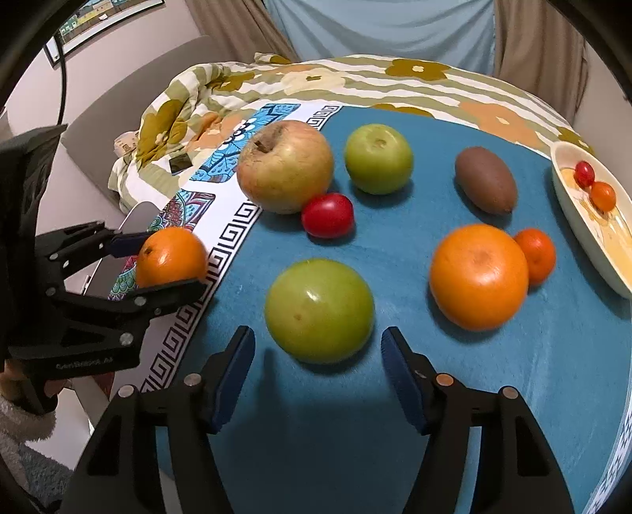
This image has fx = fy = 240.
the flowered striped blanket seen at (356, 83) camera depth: 69.3 cm
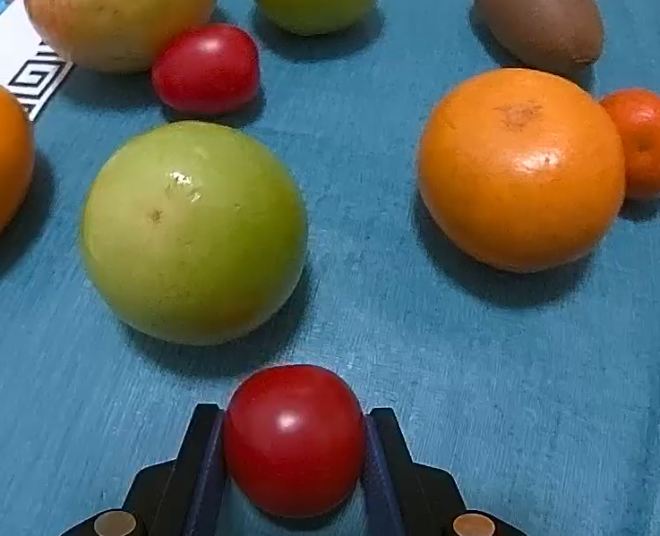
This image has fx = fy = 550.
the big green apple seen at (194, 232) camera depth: 10.5 cm
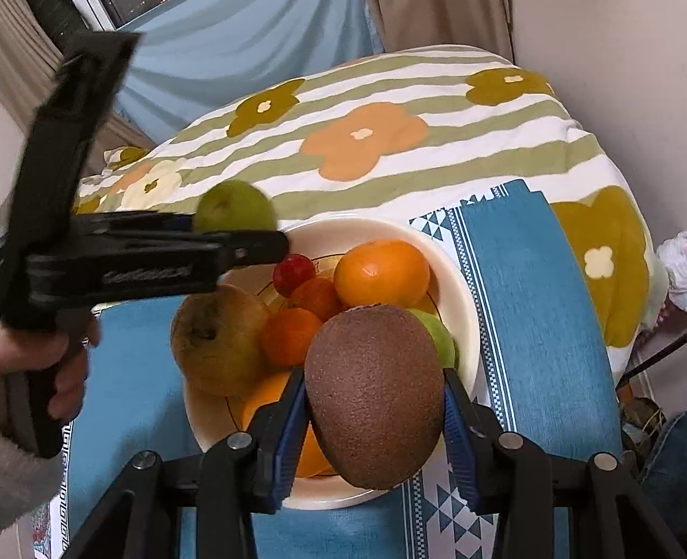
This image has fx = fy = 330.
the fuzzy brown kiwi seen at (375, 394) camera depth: 9.4 cm
